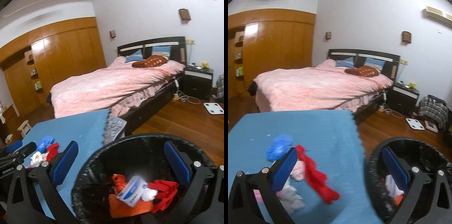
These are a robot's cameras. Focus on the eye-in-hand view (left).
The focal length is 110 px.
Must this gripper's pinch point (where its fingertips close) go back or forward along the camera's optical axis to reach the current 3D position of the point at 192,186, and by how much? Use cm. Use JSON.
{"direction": "back", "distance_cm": 9.1}

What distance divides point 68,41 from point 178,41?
2.959m

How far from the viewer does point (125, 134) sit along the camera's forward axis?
1011mm

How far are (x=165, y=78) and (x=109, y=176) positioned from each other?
1.238m

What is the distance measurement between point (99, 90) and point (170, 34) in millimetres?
1809

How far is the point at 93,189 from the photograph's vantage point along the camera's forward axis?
0.213 m

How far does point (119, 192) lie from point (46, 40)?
3.604 metres

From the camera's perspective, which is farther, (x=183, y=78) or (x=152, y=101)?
(x=183, y=78)

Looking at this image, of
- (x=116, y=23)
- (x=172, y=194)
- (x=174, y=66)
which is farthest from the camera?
(x=116, y=23)

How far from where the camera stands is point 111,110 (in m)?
0.844

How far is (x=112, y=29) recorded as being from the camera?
2416 mm

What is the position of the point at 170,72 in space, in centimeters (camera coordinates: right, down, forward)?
(77.0, -54.3, 119.0)

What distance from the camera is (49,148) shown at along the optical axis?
0.329 metres

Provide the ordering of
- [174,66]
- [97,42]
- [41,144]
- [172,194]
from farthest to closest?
[97,42]
[174,66]
[41,144]
[172,194]

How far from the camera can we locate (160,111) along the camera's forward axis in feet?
4.135

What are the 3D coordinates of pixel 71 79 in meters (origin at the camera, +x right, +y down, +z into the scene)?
(-0.757, -0.600, 1.807)

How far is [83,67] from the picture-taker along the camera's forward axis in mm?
3127

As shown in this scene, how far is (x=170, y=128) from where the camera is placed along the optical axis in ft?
3.137

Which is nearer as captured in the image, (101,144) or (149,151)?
(149,151)

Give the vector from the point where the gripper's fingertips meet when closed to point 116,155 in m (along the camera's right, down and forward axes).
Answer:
(-0.001, 0.096, 0.180)

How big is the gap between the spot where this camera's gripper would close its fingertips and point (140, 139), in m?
0.197

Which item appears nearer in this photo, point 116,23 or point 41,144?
point 41,144

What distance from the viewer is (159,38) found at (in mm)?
1564

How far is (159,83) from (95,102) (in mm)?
809

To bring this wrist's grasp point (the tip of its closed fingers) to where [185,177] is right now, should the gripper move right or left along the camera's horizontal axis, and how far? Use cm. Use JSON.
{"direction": "right", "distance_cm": 4.0}

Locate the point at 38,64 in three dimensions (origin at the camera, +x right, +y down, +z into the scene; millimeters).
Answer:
(-2161, -1345, 2283)

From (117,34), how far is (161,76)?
223.9 cm
